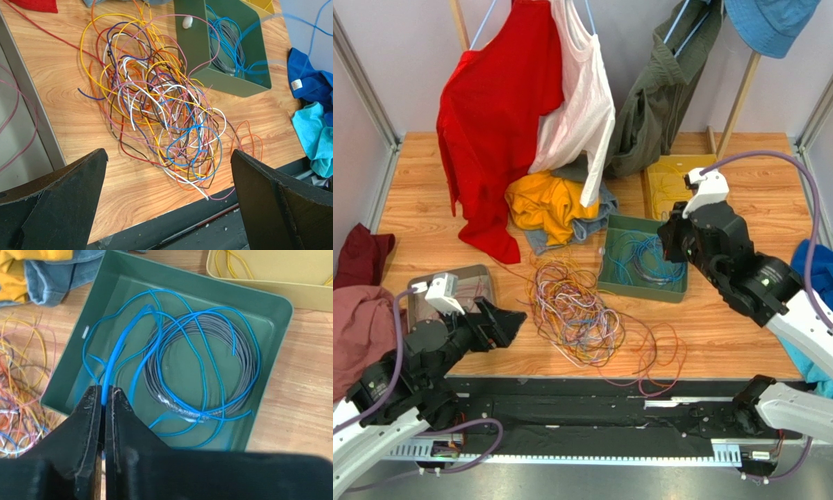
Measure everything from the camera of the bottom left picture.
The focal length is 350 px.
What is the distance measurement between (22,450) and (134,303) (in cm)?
21.7

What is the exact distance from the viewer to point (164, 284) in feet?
1.344

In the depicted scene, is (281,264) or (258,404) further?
(281,264)

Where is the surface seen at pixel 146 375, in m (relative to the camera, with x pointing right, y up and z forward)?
(-0.023, -0.001, 0.399)

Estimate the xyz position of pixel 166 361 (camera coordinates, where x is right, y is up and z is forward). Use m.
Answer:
(-0.001, 0.016, 0.406)

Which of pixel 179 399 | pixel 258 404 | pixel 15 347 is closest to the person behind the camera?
pixel 258 404

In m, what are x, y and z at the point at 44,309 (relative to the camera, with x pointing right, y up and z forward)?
(-0.156, 0.083, 0.428)

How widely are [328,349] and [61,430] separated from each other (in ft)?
1.201

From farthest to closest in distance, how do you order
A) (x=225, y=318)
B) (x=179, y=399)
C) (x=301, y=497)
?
(x=225, y=318)
(x=179, y=399)
(x=301, y=497)

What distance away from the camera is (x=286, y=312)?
360 millimetres

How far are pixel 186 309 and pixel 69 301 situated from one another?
5.75 inches

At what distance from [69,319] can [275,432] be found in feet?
0.868

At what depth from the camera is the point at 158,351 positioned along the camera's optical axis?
403mm

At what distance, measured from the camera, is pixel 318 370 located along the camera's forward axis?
0.397 m

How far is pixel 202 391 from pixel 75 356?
143mm

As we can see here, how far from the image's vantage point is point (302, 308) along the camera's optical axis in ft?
1.337

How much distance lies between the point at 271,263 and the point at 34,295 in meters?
0.272

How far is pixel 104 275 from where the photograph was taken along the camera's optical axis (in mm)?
379

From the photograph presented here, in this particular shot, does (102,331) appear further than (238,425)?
Yes

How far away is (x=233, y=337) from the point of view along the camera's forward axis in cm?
39.1

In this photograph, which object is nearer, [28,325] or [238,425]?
[238,425]

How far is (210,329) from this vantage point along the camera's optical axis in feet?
1.330

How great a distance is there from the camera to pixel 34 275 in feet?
1.201
